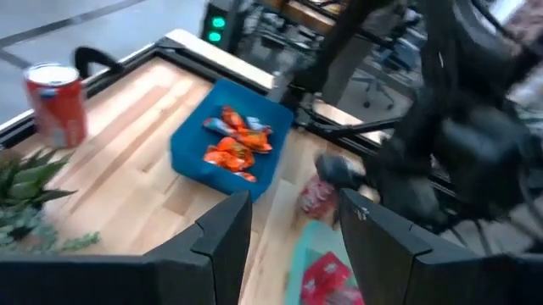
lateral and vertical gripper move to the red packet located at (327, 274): 78 millimetres to the right / 285 millimetres down
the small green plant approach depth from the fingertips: 171 millimetres
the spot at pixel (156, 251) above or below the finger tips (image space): below
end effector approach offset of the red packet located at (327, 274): 260 millimetres
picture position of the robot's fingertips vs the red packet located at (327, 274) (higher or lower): higher
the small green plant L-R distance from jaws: 276 millimetres to the left
